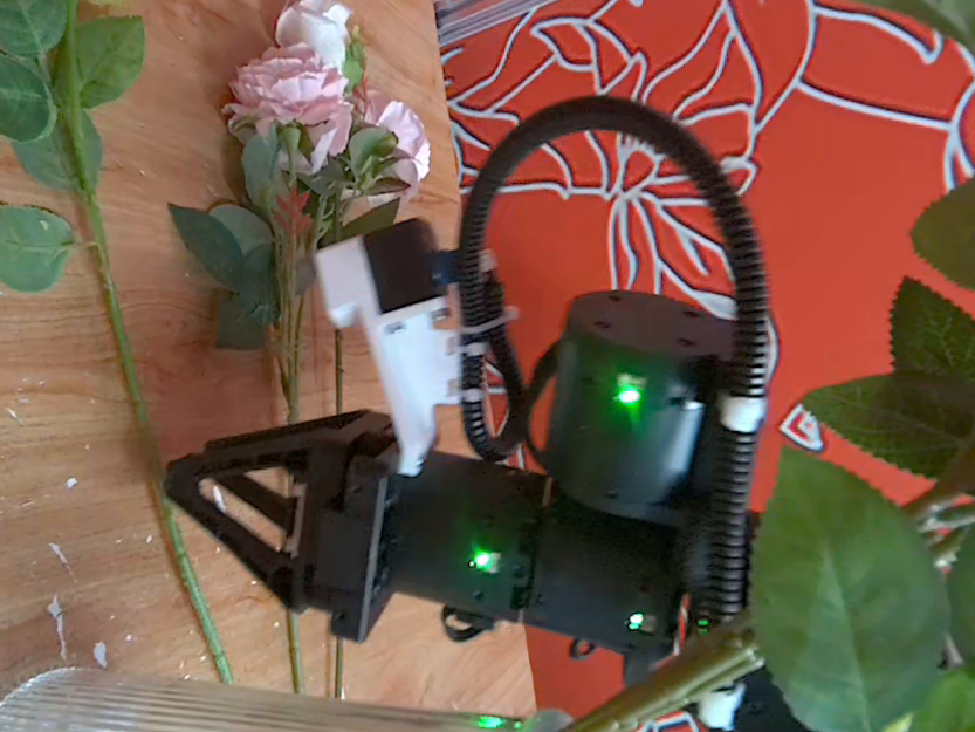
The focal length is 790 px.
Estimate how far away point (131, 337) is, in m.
0.365
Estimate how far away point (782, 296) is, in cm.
68.4
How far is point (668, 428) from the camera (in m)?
0.259
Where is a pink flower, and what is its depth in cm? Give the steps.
Pixel: (293, 89)
Edge pixels: (242, 66), (346, 140)
Span in pixels = √((346 − 242)² + (140 − 66)²) = 128 px
Actual span ≈ 7.0 cm
Depth = focal length × actual span / span in pixels = 790 × 7.0 / 128 = 43.2 cm
